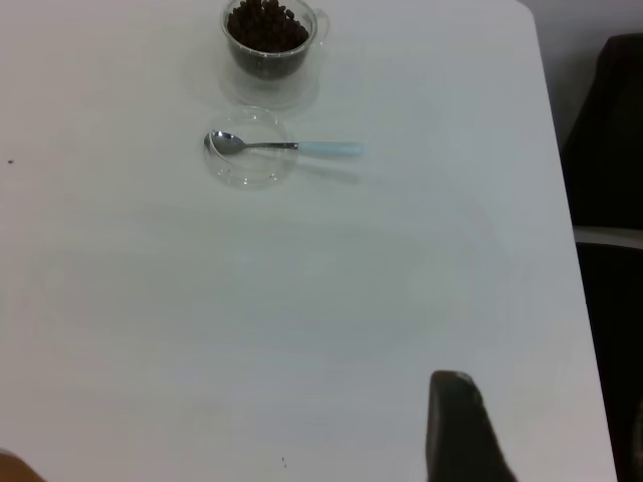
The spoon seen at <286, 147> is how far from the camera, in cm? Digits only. 57.9
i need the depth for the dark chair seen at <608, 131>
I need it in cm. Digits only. 89.1
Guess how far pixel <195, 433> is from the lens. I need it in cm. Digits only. 43.7
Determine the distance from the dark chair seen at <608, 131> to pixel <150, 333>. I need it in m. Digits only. 0.730
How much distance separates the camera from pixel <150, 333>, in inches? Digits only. 18.5
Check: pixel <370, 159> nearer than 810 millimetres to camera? yes
